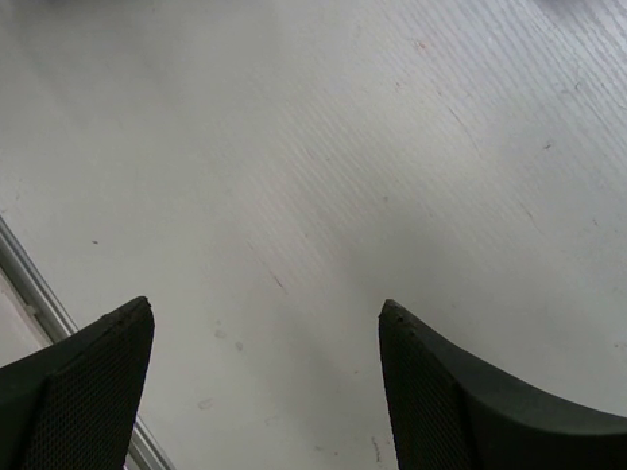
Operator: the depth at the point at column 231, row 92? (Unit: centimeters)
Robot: Looks like 30 centimeters.
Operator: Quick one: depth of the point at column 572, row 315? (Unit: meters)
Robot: Depth: 0.26 meters.
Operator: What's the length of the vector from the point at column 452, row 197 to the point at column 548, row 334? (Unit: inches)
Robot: Around 3 inches, point to point.
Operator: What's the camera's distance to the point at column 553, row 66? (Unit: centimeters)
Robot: 25 centimeters.
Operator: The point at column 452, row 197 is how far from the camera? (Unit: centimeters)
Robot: Maybe 27 centimeters.
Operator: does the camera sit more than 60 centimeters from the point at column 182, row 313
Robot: no
